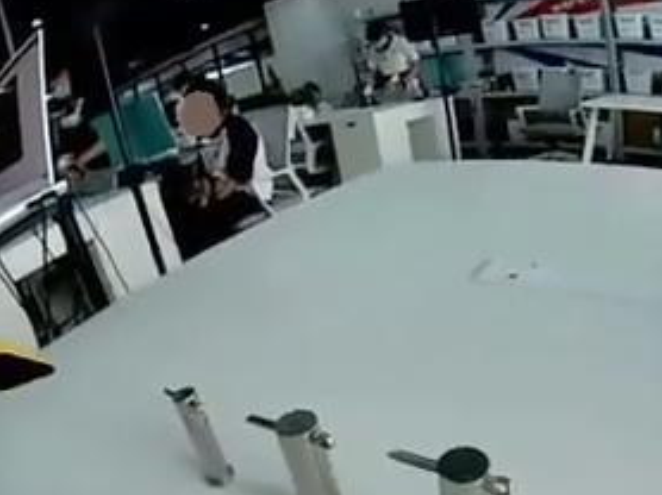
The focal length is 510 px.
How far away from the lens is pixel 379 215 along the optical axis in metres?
0.772

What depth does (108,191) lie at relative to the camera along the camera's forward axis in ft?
7.689

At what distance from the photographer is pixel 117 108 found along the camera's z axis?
1767mm

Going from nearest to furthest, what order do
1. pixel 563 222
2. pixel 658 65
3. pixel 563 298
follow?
pixel 563 298 < pixel 563 222 < pixel 658 65

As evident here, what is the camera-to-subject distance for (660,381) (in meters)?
0.274

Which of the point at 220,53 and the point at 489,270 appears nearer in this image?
the point at 489,270

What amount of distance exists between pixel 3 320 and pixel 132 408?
1.817m

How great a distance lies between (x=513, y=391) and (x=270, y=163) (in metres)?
2.538

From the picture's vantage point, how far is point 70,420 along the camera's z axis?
38.1 cm

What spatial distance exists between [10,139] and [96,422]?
60.0 centimetres

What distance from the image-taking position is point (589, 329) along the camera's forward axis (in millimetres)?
352

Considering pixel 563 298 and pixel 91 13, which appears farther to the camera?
pixel 91 13

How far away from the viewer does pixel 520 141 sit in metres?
4.776

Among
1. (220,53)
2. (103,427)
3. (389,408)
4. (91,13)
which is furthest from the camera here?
(220,53)

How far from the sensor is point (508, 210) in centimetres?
68.6

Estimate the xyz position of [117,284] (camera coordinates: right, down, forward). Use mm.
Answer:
(-929, 126, 2084)

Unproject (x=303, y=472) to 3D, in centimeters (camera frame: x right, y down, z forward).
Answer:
(-1.2, 9.9, 20.8)

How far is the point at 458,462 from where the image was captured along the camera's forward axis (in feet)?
0.548

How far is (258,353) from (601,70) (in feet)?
16.841

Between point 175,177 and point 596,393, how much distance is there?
259.0 centimetres

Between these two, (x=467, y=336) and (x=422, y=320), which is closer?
(x=467, y=336)

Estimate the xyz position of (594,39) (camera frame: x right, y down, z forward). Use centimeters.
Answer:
(252.8, -224.2, 427.6)

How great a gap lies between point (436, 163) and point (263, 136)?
178.9cm
